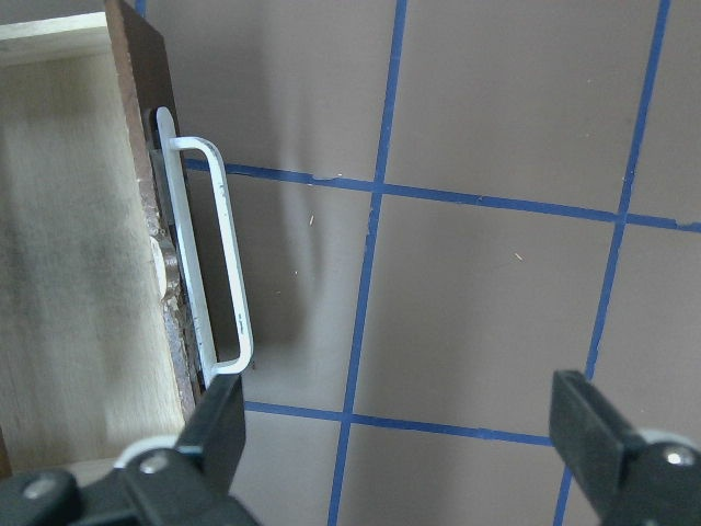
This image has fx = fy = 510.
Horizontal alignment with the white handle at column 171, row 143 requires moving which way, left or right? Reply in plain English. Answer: Compared with the jaws, the white handle at column 171, row 143 is off to the left.
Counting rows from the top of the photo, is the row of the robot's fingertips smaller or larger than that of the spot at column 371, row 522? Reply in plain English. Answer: The row number is smaller for the robot's fingertips.
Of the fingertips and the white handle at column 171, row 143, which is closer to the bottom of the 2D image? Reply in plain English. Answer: The fingertips are closer to the bottom edge than the white handle at column 171, row 143.
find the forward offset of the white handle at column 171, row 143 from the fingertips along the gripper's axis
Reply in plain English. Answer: The remaining forward travel before the fingers are even with the white handle at column 171, row 143 is 19.1 cm.
